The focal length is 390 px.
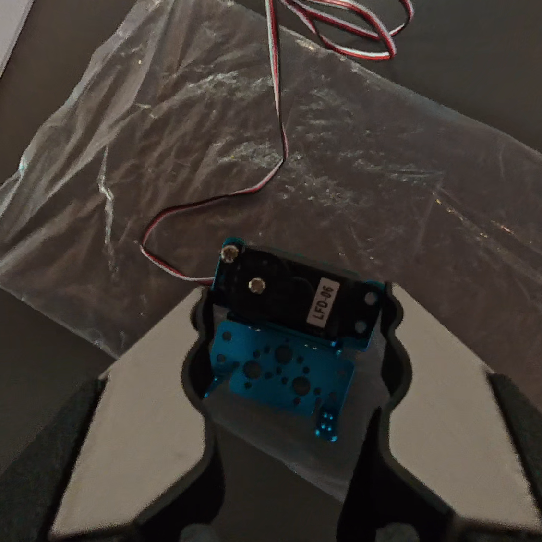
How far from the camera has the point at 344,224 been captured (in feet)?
0.577

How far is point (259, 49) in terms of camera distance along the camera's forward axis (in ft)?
0.682

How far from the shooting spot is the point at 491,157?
0.176m

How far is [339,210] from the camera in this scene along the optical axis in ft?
0.584

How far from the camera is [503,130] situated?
0.180 m

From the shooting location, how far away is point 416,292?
16.3 cm

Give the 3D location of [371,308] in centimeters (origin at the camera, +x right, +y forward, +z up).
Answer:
(3.4, 12.2, -1.3)

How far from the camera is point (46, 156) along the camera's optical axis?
0.668 feet

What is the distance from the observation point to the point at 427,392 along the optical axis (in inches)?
3.14

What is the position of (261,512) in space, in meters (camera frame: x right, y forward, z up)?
(-0.003, 0.144, -0.098)

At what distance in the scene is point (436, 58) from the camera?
0.195m
